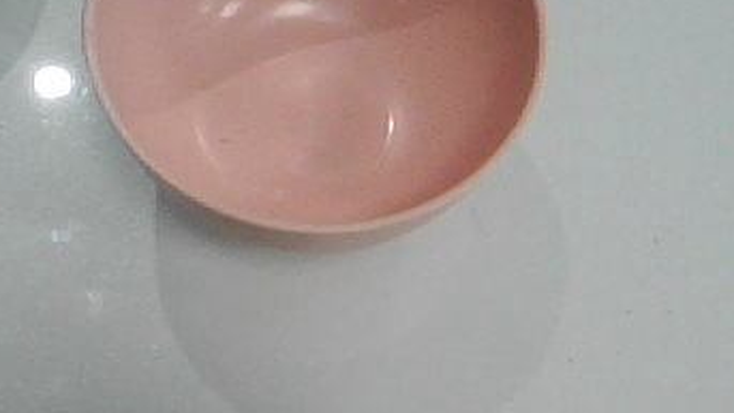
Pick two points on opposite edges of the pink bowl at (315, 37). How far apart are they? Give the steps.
Physical size ≈ 13.2 cm
Edge pixels: (88, 41), (540, 41)
Apparent size = 540 - 88 = 452 px
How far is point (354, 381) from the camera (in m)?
0.331
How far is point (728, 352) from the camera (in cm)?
34.0
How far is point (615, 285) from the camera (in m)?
0.346
